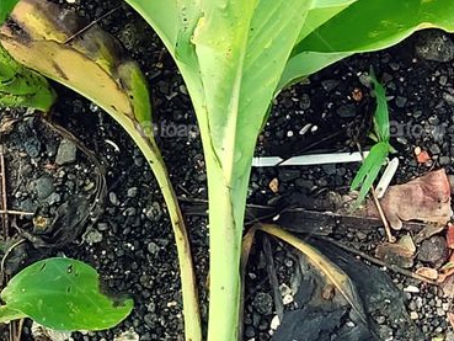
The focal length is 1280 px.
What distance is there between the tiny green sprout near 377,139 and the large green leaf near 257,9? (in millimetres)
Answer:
It's about 178 millimetres.
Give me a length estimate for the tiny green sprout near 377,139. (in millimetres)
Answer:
Maybe 74 millimetres.
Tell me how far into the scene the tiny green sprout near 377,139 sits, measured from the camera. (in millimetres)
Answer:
Roughly 790 millimetres from the viewpoint.
